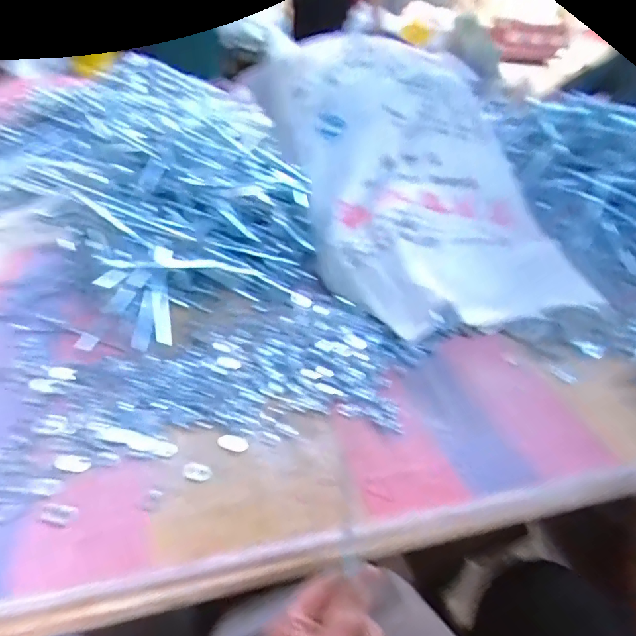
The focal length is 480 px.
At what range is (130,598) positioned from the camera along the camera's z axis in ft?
1.244

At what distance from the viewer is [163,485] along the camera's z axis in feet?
1.494

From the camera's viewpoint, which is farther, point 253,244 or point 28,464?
point 253,244

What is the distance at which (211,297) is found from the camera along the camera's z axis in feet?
2.291

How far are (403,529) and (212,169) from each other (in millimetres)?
571

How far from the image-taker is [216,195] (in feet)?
2.318

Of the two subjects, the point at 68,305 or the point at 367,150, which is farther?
the point at 367,150

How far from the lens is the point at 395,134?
81.1 cm

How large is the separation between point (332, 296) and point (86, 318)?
337mm

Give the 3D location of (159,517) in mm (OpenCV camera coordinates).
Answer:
(-142, 179, 433)

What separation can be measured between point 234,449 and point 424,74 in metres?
0.800

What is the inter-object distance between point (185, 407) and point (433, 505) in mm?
281

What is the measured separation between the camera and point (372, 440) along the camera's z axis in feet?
1.739

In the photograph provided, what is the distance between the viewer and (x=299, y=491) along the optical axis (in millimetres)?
457

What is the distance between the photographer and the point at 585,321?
0.750 meters

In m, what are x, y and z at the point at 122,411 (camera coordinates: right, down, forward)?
(-0.212, 0.102, 0.522)

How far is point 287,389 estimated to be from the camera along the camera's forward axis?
571mm

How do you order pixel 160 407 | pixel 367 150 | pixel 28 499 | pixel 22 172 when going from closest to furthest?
pixel 28 499 → pixel 160 407 → pixel 367 150 → pixel 22 172

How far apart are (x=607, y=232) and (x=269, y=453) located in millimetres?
698

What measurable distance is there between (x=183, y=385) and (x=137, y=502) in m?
0.147

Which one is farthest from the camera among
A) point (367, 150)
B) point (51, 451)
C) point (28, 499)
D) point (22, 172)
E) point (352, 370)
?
point (22, 172)

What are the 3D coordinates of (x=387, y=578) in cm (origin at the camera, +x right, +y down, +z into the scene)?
(7.2, 27.0, 50.0)

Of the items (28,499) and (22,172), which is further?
(22,172)
